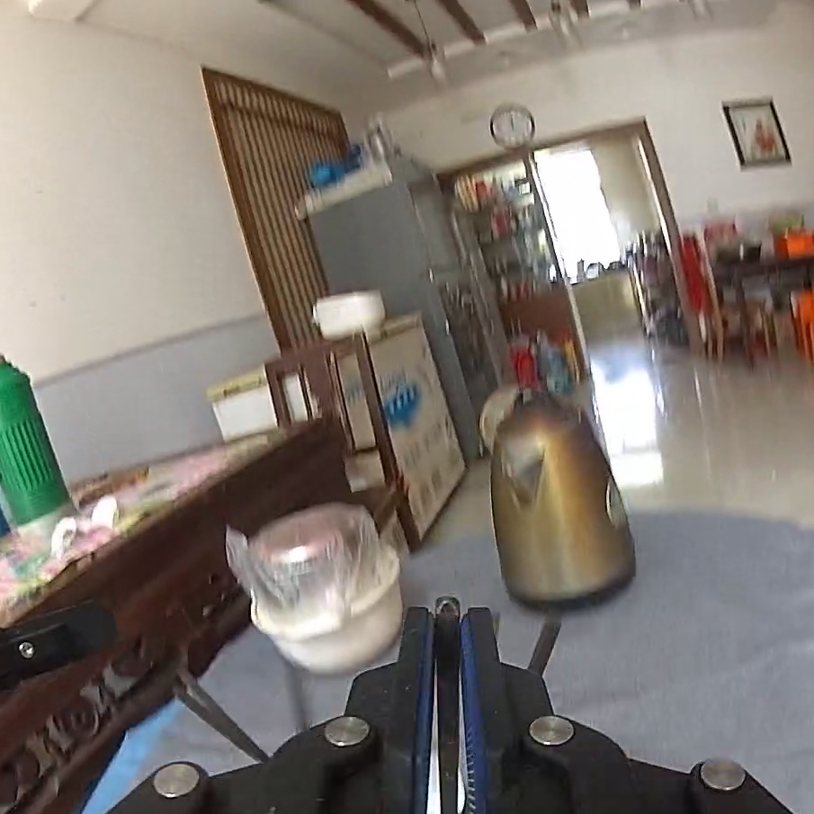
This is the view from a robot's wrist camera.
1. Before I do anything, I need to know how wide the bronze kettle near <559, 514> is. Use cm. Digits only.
13
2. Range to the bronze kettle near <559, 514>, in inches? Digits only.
21
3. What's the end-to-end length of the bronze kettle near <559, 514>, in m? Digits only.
0.23
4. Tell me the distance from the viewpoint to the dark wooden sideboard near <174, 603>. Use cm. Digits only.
65
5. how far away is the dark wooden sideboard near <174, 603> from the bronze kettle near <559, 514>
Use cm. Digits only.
50
